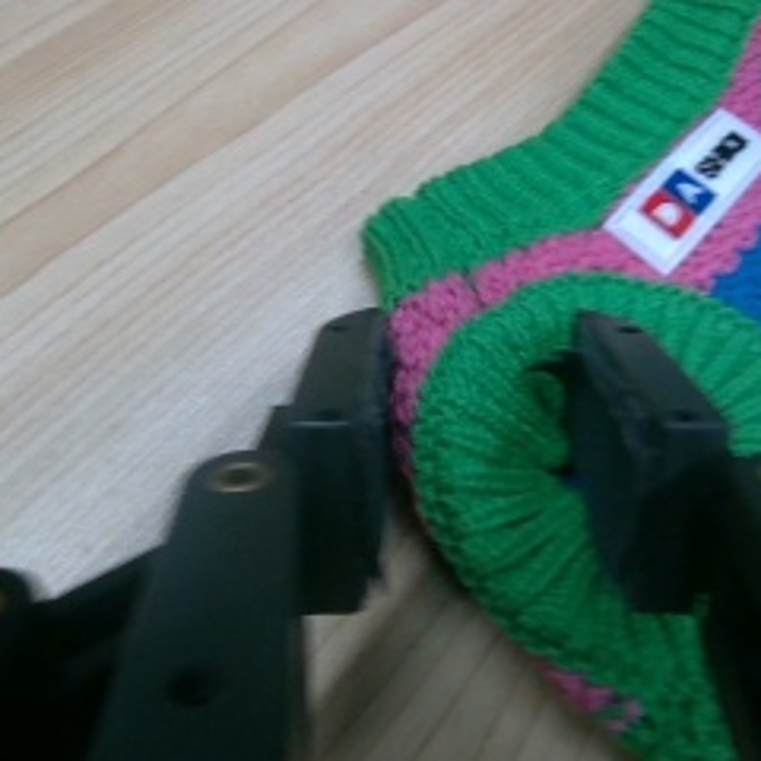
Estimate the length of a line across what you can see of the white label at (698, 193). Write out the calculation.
True size ~ 1.4 cm
Opposite edges: (664, 162), (722, 215)
Size in the image = sqrt((722 - 664)**2 + (215 - 162)**2) = 79 px
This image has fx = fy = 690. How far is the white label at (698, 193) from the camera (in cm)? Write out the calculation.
Distance from the camera = focal length * true size / size in the image = 690 * 1.4 / 79 = 12.2 cm
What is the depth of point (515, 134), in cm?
14.1
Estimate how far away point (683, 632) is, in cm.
8.2
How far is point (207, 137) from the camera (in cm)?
13.4
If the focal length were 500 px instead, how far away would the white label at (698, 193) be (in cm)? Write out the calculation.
Distance from the camera = focal length * true size / size in the image = 500 * 1.4 / 79 = 8.9 cm
